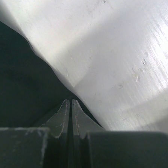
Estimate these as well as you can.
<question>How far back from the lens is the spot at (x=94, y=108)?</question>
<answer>16.0cm</answer>
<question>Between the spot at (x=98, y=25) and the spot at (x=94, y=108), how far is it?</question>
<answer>8.3cm</answer>
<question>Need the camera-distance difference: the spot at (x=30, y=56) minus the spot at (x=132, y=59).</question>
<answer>2.8cm</answer>
